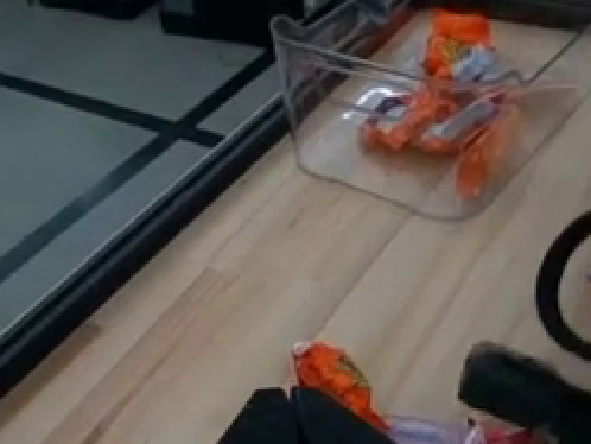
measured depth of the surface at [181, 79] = 249.2 centimeters
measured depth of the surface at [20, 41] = 280.4 centimeters
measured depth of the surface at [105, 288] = 47.6 centimeters
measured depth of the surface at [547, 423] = 28.3 centimeters
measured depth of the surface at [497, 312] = 45.6 centimeters
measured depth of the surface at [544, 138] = 59.3 centimeters
